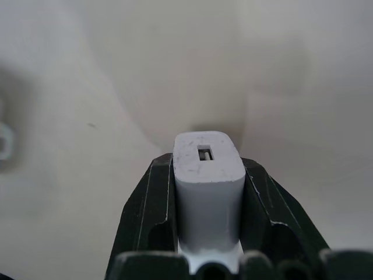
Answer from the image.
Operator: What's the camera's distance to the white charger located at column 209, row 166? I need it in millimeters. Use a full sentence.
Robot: Along the camera's viewing axis, the white charger located at column 209, row 166 is 74 millimeters out.
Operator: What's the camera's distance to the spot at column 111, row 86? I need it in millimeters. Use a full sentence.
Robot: Along the camera's viewing axis, the spot at column 111, row 86 is 108 millimeters out.
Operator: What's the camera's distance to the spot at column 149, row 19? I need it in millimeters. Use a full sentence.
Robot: Along the camera's viewing axis, the spot at column 149, row 19 is 94 millimeters out.
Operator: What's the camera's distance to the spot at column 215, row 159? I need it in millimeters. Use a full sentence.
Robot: Along the camera's viewing axis, the spot at column 215, row 159 is 78 millimeters out.
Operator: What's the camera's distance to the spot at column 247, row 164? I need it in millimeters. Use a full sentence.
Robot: Along the camera's viewing axis, the spot at column 247, row 164 is 80 millimeters out.
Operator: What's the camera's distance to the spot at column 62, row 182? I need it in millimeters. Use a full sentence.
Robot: Along the camera's viewing axis, the spot at column 62, row 182 is 135 millimeters out.
